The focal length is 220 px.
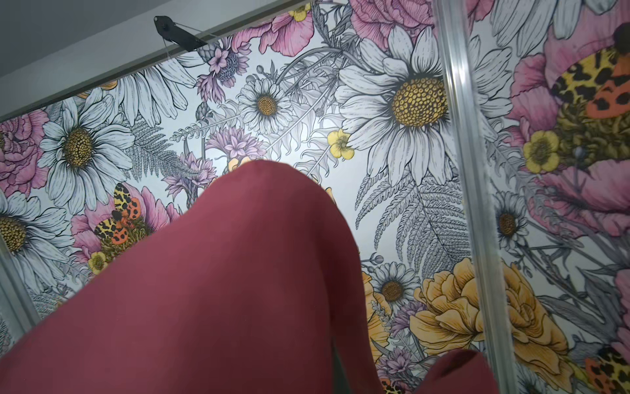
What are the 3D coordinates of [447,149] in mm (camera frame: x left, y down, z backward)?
(-303, -120, -484)

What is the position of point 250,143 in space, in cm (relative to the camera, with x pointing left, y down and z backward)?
(13.9, -14.2, -51.9)

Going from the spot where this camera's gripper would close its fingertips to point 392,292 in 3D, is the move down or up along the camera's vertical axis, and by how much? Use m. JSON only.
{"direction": "down", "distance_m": 0.147}

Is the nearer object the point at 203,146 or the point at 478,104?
the point at 478,104

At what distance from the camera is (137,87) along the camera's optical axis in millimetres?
520

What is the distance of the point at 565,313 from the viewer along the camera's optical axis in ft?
1.162

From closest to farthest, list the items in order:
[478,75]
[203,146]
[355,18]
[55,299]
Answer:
[478,75] → [355,18] → [203,146] → [55,299]

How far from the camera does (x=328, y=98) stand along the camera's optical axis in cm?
48.8

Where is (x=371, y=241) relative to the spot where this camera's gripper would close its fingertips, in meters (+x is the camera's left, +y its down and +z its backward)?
(-0.152, 0.027, -0.438)

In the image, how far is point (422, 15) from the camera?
44.7 cm

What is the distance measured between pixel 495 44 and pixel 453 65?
77 millimetres

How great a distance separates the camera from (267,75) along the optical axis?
49.2 cm

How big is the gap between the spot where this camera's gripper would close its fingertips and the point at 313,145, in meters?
0.453

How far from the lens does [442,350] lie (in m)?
0.564

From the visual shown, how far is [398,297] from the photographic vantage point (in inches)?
21.63

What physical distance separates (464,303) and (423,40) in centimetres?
56.5

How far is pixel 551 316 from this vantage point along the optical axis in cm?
38.1

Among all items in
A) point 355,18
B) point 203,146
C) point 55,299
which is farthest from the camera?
point 55,299

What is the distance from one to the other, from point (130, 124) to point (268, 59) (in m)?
0.365

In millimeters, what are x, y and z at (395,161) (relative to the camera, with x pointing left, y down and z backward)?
(-196, -98, -497)

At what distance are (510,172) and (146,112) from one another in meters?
0.776

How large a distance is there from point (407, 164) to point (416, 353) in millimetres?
453

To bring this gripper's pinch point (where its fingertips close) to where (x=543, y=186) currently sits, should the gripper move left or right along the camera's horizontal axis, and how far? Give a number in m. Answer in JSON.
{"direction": "right", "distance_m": 0.361}

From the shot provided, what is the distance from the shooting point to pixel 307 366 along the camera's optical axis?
0.072 metres

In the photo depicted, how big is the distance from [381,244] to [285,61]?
1.473 ft

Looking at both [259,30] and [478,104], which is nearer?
[478,104]

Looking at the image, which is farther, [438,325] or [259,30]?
[438,325]
